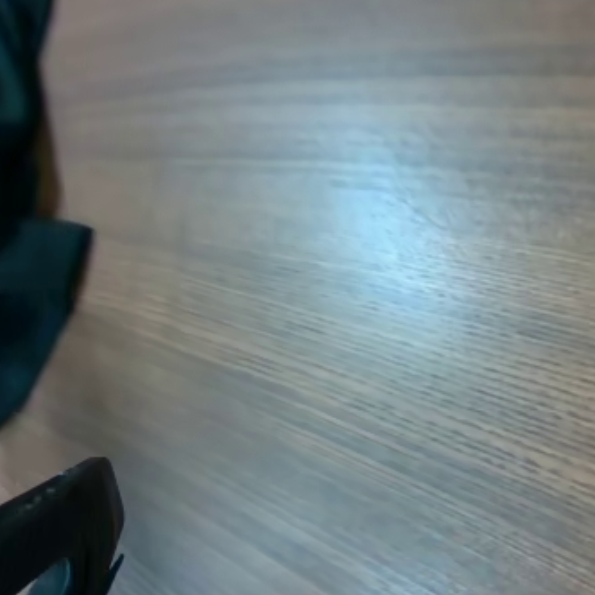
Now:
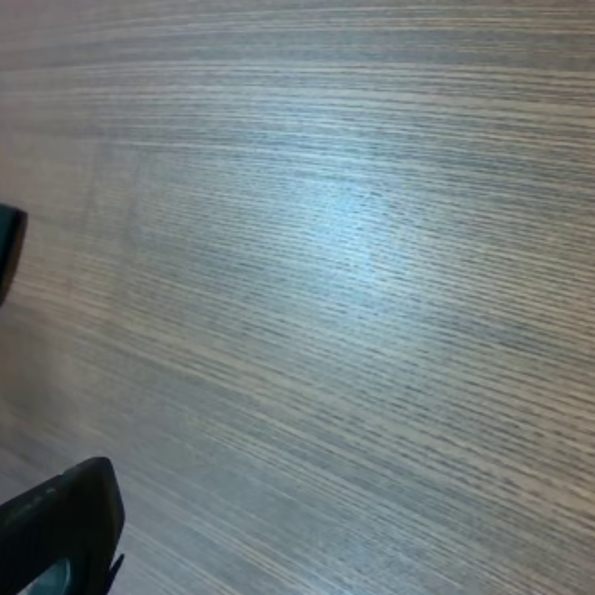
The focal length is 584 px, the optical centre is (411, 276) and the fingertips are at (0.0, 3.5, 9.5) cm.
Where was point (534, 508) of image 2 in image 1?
[553, 485]
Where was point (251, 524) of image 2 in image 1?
[298, 507]
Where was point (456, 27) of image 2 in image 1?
[470, 43]
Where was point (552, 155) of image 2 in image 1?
[563, 156]
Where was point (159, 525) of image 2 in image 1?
[217, 511]
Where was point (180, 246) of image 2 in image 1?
[227, 254]
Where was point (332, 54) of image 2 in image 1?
[358, 73]
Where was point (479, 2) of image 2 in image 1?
[491, 19]
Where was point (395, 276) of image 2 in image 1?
[421, 274]
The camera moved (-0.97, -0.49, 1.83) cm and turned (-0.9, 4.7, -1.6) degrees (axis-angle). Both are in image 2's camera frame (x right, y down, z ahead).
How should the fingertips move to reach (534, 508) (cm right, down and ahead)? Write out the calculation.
Same point in image 1: (553, 485)
Lens distortion: small
Corrected for the turn = (553, 485) rotated by (0.9, -4.7, 1.6) degrees = (497, 475)
Shift in x = 497 − 534 = -37 px
Pixels from centre = 497 − 411 = 86 px
Depth = (focal length × move right − pixels from centre × move ahead) / shift = (584 × (-0.97) − 86 × 1.83) / (-37) = (-566.48 − 157.38) / (-37) = -723.86 / (-37) = 19.6 cm
Right of the camera = (x − centre x) × depth / focal length = (534 − 411) × 19.6 / 584 = 4.1 cm
Down from the camera = (y − centre y) × depth / focal length = (508 − 276) × 19.6 / 584 = 7.8 cm
From the fingertips = (right, down, depth) − fingertips = (4.1, 7.8, 19.6) − (0.0, 3.5, 9.5) = (4.1, 4.3, 10.1) cm
Between the fingers? no
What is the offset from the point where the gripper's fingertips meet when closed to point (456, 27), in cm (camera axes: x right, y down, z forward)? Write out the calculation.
Same point in image 1: (470, 43)
Lens distortion: small
Corrected for the turn = (470, 43) rotated by (0.9, -4.7, 1.6) degrees = (429, 35)
Shift in x = 429 − 456 = -27 px
Pixels from centre = 429 − 411 = 18 px
Depth = (focal length × move right − pixels from centre × move ahead) / shift = (584 × (-0.97) − 18 × 1.83) / (-27) = (-566.48 − 32.94) / (-27) = -599.42 / (-27) = 22.2 cm
Right of the camera = (x − centre x) × depth / focal length = (456 − 411) × 22.2 / 584 = 1.7 cm
Down from the camera = (y − centre y) × depth / focal length = (27 − 276) × 22.2 / 584 = -9.5 cm
From the fingertips = (right, down, depth) − fingertips = (1.7, -9.5, 22.2) − (0.0, 3.5, 9.5) = (1.7, -13.0, 12.7) cm
Between the fingers? no
